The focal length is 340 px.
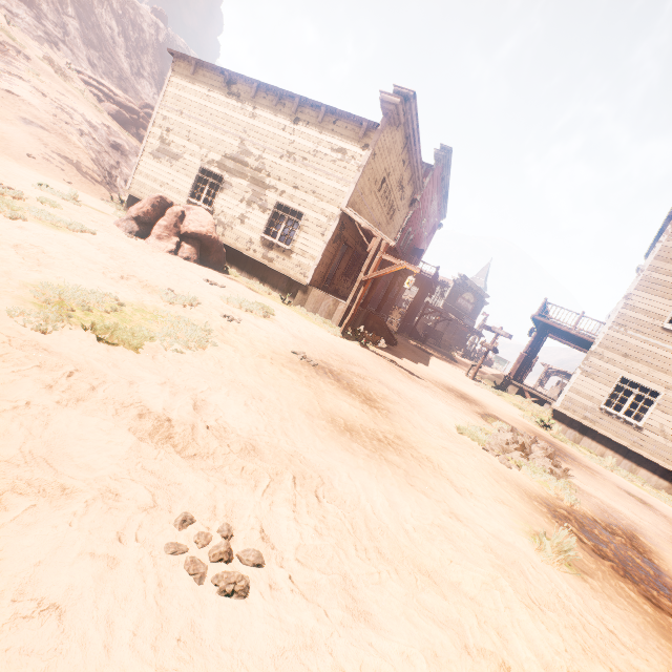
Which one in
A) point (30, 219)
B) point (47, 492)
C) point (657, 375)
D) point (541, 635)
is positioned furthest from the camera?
point (657, 375)

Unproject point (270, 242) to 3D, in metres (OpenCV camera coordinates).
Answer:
(-2.61, -3.74, 13.36)

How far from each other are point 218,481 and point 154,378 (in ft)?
4.57

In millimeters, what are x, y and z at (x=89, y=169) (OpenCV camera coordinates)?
(-14026, -9481, 19141)

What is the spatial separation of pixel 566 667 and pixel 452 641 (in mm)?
935

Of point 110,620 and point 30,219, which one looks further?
point 30,219

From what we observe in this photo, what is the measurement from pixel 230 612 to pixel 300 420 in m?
2.30

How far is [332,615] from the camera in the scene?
1819 millimetres

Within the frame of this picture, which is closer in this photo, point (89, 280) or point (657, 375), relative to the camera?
point (89, 280)

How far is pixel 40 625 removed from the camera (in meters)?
1.25

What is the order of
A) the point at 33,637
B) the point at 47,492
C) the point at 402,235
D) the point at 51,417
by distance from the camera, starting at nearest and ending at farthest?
the point at 33,637 → the point at 47,492 → the point at 51,417 → the point at 402,235

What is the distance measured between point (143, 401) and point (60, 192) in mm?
12567

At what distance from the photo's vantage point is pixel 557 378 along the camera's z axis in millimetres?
78812

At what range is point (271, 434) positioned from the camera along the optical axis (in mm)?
3258

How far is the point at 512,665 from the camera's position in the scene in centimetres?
204

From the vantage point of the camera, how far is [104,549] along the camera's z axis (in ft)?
5.18

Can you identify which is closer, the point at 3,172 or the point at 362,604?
the point at 362,604

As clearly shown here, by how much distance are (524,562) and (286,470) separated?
8.23 ft

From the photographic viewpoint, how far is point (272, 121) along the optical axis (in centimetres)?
1327

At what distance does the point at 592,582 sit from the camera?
3500mm

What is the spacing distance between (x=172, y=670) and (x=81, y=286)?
4.94 m

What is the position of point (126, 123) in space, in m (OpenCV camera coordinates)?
(-20.81, -21.12, 33.38)

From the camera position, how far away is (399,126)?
1320 cm
